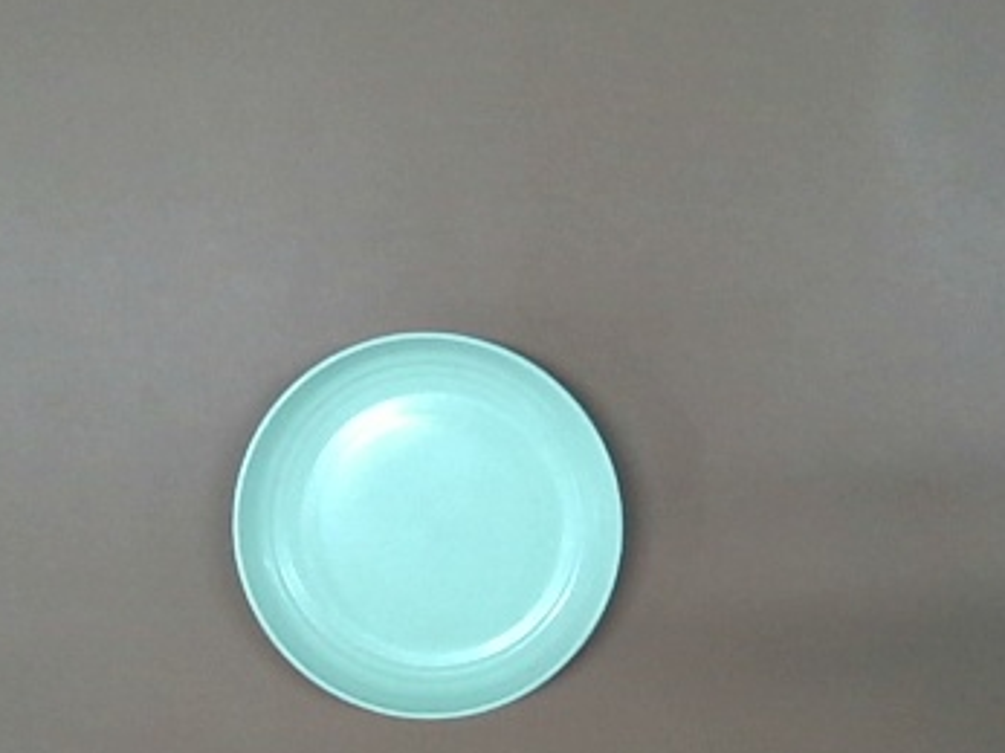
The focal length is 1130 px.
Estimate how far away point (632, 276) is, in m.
0.583
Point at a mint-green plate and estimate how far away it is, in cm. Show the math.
Location: (430, 525)
Endpoints: (236, 525), (621, 525)
Apparent size = 621 - 236 = 385 px
Physical size: about 19.9 cm
Distance from the camera = focal length * physical size / apparent size = 1130 * 19.9 / 385 = 58.4 cm
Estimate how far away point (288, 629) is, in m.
0.591
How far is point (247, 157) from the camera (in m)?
0.583
